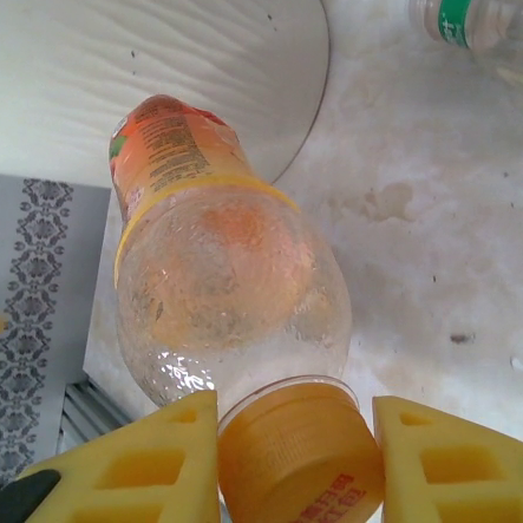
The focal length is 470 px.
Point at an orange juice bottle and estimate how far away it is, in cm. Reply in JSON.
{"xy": [233, 289], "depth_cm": 10.0}
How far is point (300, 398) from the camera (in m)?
0.085
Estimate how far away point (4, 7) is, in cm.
23.2
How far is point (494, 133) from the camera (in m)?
0.266
